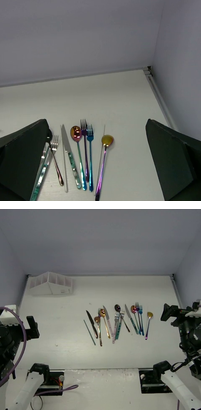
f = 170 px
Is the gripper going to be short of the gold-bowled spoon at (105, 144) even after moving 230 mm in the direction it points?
No.
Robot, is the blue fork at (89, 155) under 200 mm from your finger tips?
No.
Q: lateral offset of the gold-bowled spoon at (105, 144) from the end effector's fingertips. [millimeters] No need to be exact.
Right by 31 mm.
